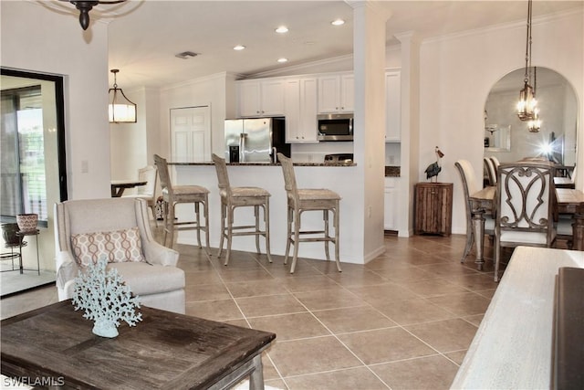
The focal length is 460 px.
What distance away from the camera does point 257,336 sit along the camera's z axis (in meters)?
1.89

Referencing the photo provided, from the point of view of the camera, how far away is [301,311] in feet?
11.3

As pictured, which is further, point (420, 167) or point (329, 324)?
point (420, 167)

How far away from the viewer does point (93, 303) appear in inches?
72.9

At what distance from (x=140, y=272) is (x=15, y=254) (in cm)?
222

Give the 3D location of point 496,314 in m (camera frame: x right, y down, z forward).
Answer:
(0.44, 0.26, 0.99)

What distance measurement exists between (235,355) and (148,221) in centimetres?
198

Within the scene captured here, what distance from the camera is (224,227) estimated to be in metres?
5.34

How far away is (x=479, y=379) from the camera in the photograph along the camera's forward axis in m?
0.73

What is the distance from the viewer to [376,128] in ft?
17.0

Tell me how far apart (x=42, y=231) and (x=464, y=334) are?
3.92 metres

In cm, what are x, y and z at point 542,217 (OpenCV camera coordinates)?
(220, 20, 404)

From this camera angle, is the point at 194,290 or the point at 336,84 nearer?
the point at 194,290

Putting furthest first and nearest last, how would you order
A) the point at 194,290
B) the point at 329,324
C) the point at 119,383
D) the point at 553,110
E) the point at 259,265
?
the point at 553,110, the point at 259,265, the point at 194,290, the point at 329,324, the point at 119,383

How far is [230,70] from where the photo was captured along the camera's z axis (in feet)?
26.3

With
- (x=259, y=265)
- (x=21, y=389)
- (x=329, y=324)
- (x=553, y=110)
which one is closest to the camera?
(x=21, y=389)

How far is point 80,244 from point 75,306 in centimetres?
92

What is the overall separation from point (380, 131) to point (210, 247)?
2.57 meters

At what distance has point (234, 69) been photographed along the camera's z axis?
796 centimetres

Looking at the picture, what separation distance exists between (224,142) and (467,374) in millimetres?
7757

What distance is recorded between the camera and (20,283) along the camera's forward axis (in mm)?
4215

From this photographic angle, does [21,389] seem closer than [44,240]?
Yes

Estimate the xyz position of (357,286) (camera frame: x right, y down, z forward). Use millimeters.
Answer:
(585, 818, 4117)
